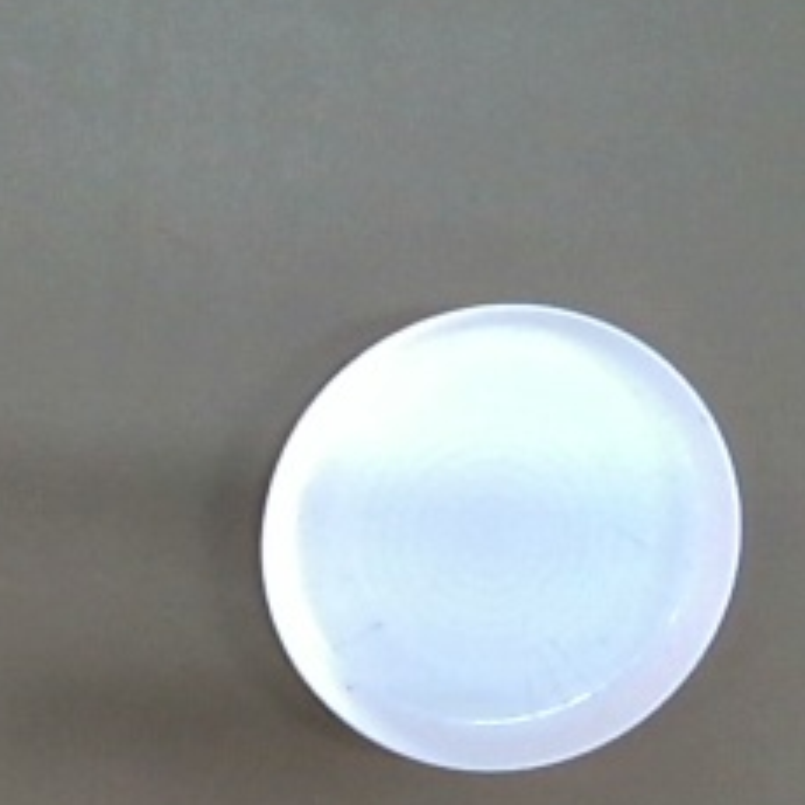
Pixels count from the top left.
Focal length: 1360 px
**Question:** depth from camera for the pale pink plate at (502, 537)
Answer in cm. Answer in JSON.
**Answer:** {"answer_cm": 53.5}

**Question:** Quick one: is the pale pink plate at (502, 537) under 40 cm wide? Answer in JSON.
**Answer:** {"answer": true}

